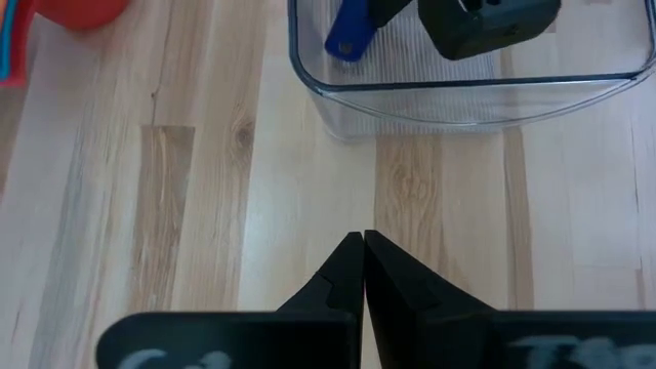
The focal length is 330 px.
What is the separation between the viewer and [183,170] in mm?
235

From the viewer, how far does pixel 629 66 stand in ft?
0.798

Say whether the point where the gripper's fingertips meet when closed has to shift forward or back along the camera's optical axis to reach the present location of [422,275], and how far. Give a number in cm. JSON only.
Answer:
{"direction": "back", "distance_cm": 3.7}

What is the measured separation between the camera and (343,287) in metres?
0.067

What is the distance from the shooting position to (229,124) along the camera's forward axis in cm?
24.1

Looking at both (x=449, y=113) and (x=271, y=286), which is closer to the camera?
(x=271, y=286)

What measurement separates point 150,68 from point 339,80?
14.4 cm

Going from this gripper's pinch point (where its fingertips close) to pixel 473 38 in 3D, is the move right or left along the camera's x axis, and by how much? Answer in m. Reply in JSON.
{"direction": "right", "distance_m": 0.048}

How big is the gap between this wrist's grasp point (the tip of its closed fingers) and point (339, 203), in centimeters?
12.0

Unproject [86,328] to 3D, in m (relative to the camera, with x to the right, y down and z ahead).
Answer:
(-0.161, 0.092, 0.216)

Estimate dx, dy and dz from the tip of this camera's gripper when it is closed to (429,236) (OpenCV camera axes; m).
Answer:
(0.057, 0.013, 0.115)

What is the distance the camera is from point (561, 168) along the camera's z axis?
0.231 m

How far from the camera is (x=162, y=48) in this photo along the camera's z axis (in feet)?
0.830

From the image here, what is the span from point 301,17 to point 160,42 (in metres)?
0.111

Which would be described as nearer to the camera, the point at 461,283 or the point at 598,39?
the point at 461,283

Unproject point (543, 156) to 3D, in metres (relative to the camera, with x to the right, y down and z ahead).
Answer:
(0.150, -0.023, 0.233)

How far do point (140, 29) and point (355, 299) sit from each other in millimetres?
286

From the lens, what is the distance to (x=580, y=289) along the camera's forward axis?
0.216 m

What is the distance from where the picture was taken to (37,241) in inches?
8.94

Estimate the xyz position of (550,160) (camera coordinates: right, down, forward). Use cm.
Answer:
(15.5, -2.0, 23.2)

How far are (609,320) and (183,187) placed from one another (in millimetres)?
239

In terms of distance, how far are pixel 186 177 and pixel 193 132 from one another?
1.32 inches

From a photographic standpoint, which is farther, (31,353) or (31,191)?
(31,191)

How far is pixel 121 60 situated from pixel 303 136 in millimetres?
154

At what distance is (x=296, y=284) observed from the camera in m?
0.219
